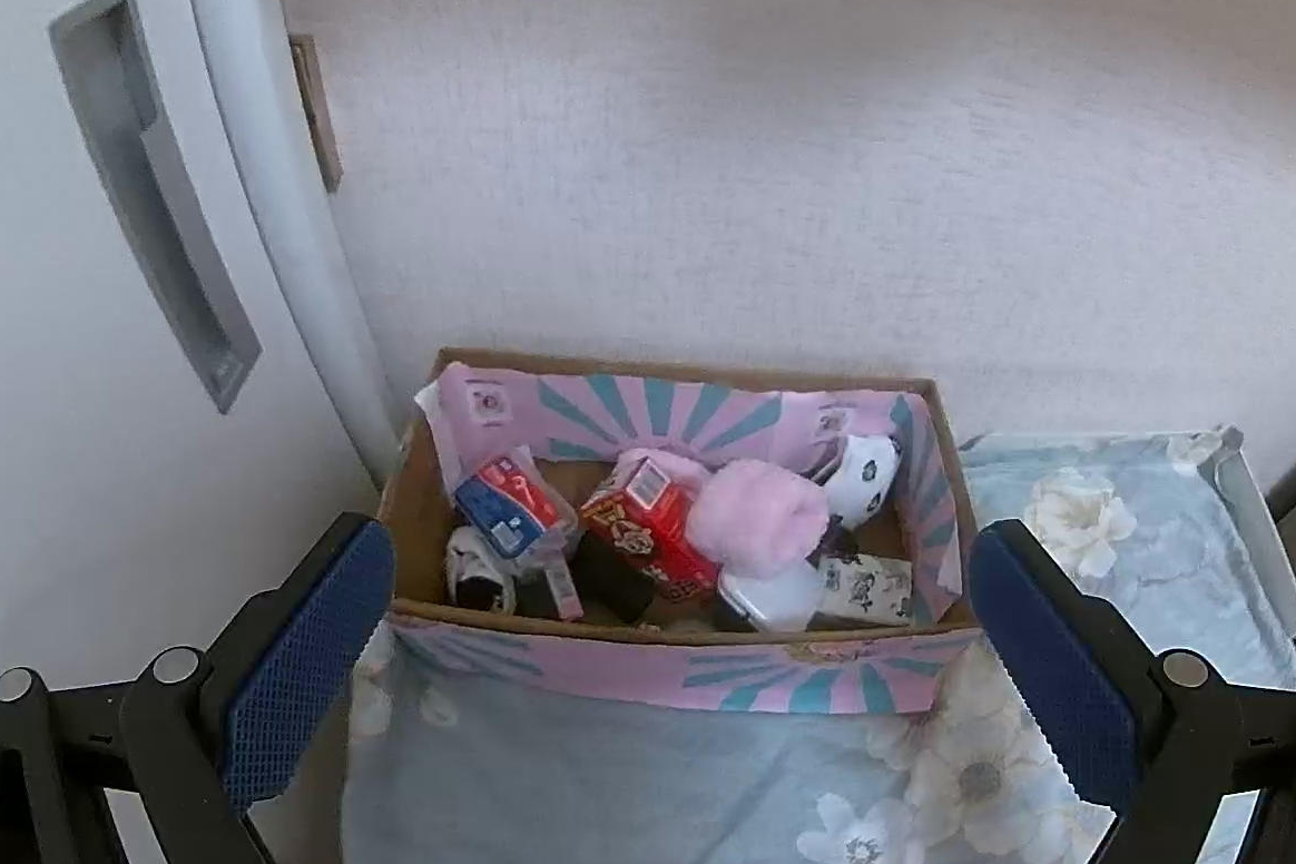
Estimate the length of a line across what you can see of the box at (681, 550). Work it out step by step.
True span ~ 22.4 cm
Edges: (671, 705), (693, 368)
Apparent span = sqrt((693 - 671)**2 + (705 - 368)**2) = 338 px
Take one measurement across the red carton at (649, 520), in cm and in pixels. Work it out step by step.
True span ~ 9.1 cm
Edges: (605, 480), (715, 581)
Apparent span = sqrt((715 - 605)**2 + (581 - 480)**2) = 149 px
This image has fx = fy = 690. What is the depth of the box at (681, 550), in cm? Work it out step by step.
Distance from the camera = focal length * true span / apparent span = 690 * 22.4 / 338 = 45.7 cm
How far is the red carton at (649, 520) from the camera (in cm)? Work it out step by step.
Distance from the camera = focal length * true span / apparent span = 690 * 9.1 / 149 = 42.1 cm
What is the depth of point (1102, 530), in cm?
50.5
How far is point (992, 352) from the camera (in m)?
0.443
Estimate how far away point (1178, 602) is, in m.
0.453
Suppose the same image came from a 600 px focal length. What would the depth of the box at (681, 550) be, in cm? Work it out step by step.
Distance from the camera = focal length * true span / apparent span = 600 * 22.4 / 338 = 39.8 cm
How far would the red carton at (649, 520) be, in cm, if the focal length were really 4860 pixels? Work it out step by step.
Distance from the camera = focal length * true span / apparent span = 4860 * 9.1 / 149 = 296.8 cm
